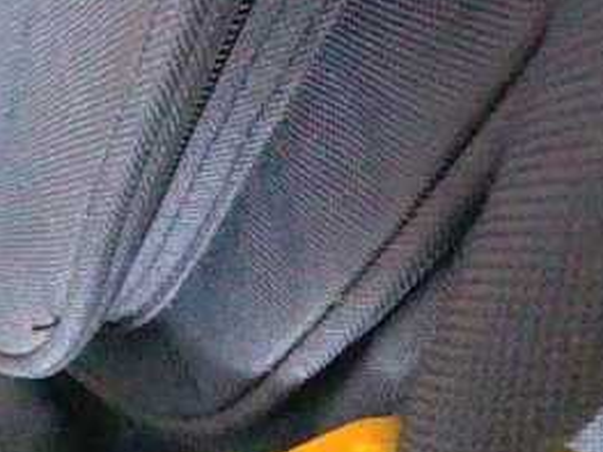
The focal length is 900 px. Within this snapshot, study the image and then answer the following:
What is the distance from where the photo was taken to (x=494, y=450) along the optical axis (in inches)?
2.74

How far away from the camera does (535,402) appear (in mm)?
68

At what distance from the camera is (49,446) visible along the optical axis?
0.618 ft

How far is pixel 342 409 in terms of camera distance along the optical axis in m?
0.135

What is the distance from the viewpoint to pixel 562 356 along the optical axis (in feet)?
0.219

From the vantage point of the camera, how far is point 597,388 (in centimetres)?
6.7
